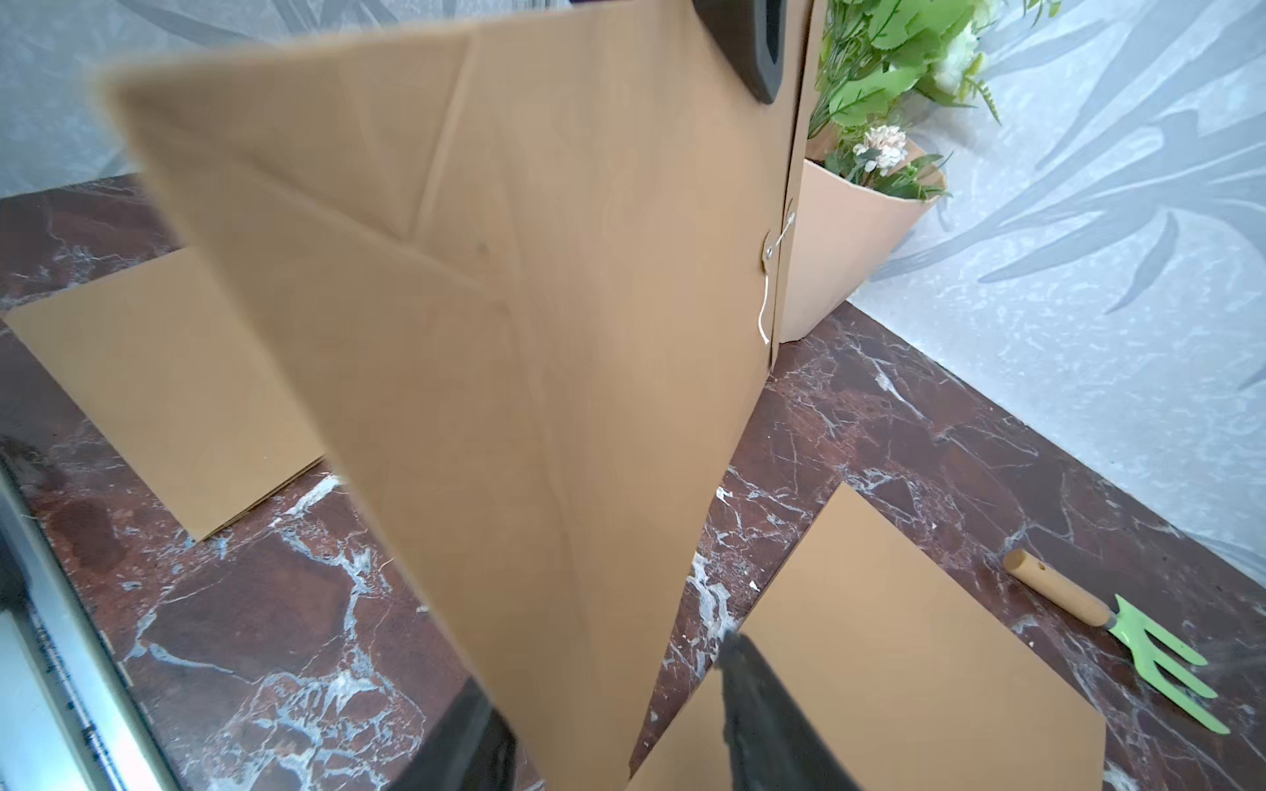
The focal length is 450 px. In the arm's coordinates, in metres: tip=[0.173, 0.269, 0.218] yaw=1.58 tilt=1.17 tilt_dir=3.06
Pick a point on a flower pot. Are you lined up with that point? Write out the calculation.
Flower pot: at (850, 221)
Where the gripper would land if lowered vertically: (546, 743)
Error right in the picture ≈ 0.205 m
Error up in the picture ≈ 0.324 m
Picture right, in the arm's axes = (cos(yaw), sin(yaw)) = (cos(1.58), sin(1.58)) = (-0.009, 1.000)
Picture up, in the arm's axes = (-sin(yaw), cos(yaw)) = (-1.000, -0.009)
Move = error right * picture right + error up * picture up = 0.205 * (-0.009, 1.000) + 0.324 * (-1.000, -0.009) = (-0.326, 0.202) m
New position = tip + move = (0.173, 0.269) + (-0.326, 0.202) = (-0.153, 0.471) m
Length of the move = sqrt((-0.326)^2 + 0.202^2) = 0.384 m
Lined up (within 0.02 m)? 0.384 >= 0.02, so no
